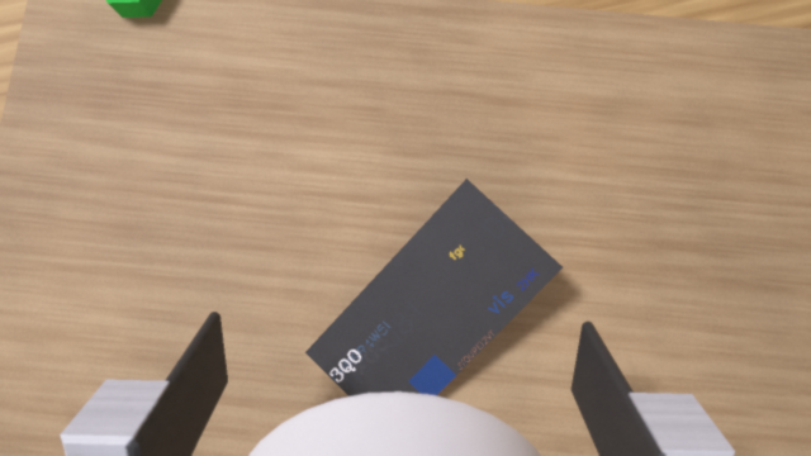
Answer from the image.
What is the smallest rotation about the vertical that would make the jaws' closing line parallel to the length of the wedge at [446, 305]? 48°
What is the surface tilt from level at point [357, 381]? 14°
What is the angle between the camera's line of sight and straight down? 8°
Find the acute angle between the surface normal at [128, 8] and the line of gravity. 88°
